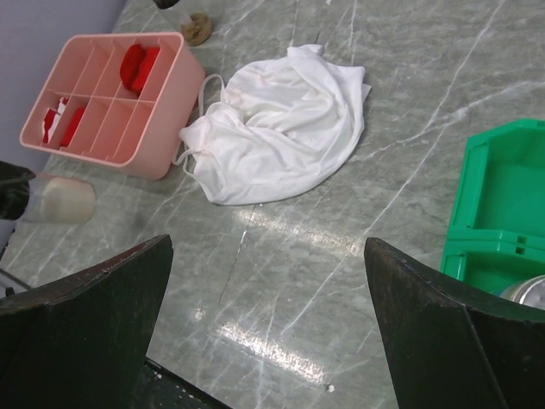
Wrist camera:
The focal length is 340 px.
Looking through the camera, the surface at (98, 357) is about 93 mm away.
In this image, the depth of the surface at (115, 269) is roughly 104 mm.
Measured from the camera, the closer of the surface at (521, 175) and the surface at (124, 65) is the surface at (521, 175).
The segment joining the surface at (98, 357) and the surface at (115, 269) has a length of 25 mm.
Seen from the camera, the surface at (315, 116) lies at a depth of 460 mm.
